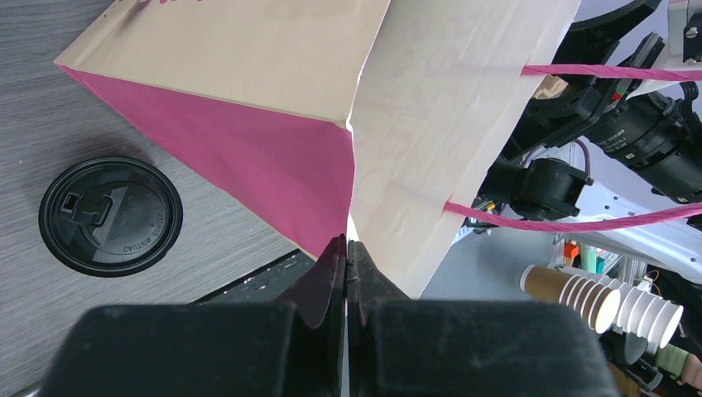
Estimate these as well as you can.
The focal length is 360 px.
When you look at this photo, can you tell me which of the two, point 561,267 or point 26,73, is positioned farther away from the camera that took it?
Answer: Point 561,267
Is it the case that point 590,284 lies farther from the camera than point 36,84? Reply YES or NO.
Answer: YES
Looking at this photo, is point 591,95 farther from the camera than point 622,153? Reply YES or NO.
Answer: NO
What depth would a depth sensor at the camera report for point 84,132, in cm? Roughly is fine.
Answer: 28 cm
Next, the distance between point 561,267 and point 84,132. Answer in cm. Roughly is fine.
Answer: 88 cm
